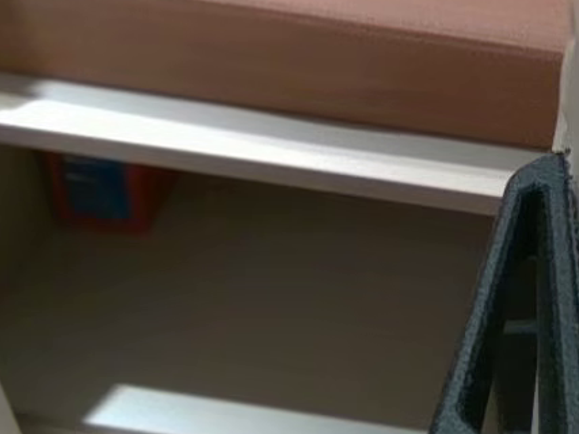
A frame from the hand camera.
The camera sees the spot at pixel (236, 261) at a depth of 1048 millimetres.
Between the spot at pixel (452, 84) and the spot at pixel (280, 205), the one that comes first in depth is the spot at pixel (452, 84).
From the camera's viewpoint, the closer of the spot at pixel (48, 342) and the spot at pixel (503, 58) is the spot at pixel (503, 58).
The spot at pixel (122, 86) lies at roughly 689 millimetres from the camera.
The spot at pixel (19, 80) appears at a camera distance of 707 millimetres.
